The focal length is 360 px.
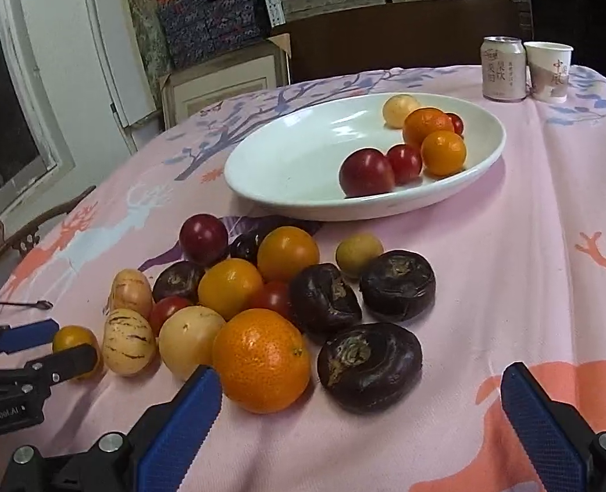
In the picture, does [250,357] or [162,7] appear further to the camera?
[162,7]

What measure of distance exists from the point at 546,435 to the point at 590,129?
378 mm

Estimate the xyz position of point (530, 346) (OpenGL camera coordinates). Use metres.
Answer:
(0.104, -0.046, -0.137)

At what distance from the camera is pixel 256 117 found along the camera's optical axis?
1.847 ft

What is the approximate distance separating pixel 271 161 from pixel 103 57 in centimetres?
138.2

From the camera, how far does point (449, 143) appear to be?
25.1cm

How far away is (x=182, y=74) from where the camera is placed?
1411mm

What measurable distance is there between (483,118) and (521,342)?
24.3 centimetres

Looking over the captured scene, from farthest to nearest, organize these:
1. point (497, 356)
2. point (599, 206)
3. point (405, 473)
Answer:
1. point (599, 206)
2. point (497, 356)
3. point (405, 473)

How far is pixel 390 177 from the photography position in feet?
0.786

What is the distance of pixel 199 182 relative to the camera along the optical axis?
0.414 m

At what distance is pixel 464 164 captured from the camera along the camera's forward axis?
0.903ft

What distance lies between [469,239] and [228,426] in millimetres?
181

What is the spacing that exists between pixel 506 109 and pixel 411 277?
0.347 meters

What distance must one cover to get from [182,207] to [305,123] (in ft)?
0.554

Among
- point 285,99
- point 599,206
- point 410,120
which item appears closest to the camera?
point 599,206

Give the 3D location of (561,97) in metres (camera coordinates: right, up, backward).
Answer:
(0.348, 0.218, -0.373)

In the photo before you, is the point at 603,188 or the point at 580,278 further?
the point at 603,188

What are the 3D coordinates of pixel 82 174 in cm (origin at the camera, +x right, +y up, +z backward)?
(-90.2, 29.6, -123.0)

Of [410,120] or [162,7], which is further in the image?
[162,7]

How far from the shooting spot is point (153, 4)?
1.324 meters

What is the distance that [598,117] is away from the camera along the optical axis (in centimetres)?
30.3

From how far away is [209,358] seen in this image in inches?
6.69
